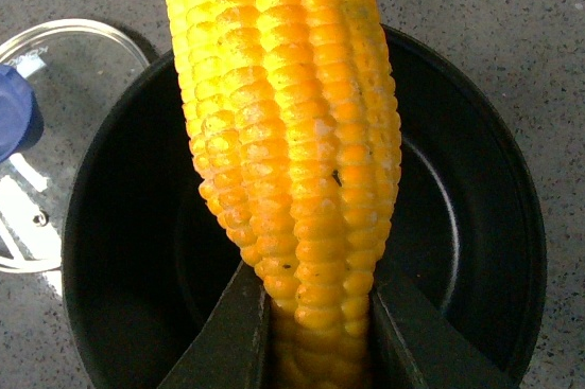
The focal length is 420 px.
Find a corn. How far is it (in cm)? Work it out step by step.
Position in the image: (288, 87)
Edges: (192, 153), (397, 116)
Size in the image = sqrt((397 - 192)^2 + (153 - 116)^2) = 208 px
True size: about 4.2 cm
Distance = focal length * true size / size in the image = 420 * 4.2 / 208 = 8.5 cm
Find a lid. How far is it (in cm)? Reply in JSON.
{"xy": [20, 122], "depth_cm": 22.8}
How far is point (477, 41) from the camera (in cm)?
23.3
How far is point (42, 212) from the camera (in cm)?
25.8
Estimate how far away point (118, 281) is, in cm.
18.2
